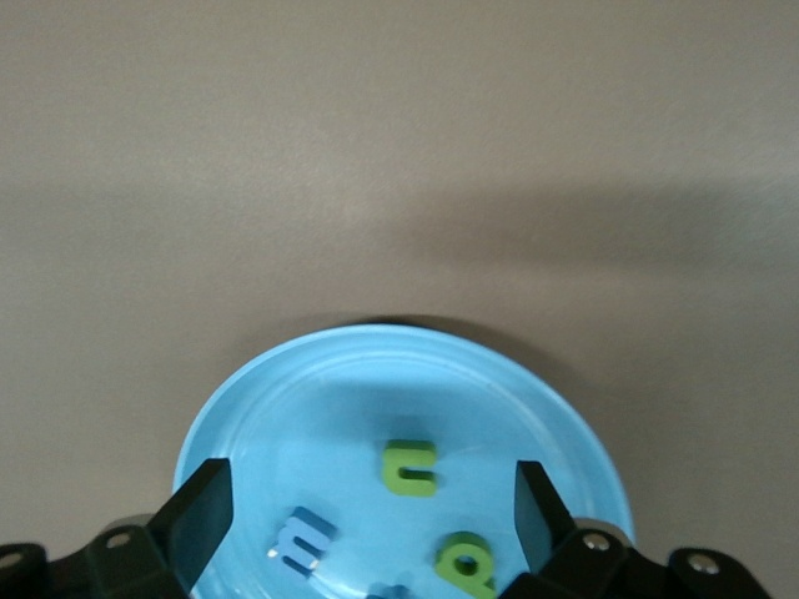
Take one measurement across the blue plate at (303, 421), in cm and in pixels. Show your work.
Physical span ≈ 18.1 cm
Opposite edges: (179, 461), (611, 461)
Span in the image = 611 - 179 = 432 px
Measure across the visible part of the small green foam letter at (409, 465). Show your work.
Physical span ≈ 2.4 cm
Opposite edges: (409, 441), (409, 494)
Span in the image = 494 - 441 = 53 px
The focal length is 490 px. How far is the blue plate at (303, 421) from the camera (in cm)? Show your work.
Distance = focal length * physical span / span in the image = 490 * 18.1 / 432 = 20.5 cm
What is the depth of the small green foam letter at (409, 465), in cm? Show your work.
Distance = focal length * physical span / span in the image = 490 * 2.4 / 53 = 22.2 cm
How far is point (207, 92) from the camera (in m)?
0.205
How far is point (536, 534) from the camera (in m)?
0.124
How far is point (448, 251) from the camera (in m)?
0.204
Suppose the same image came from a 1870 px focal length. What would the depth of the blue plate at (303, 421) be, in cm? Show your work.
Distance = focal length * physical span / span in the image = 1870 * 18.1 / 432 = 78.3 cm
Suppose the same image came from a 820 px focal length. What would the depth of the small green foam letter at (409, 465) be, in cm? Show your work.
Distance = focal length * physical span / span in the image = 820 * 2.4 / 53 = 37.1 cm
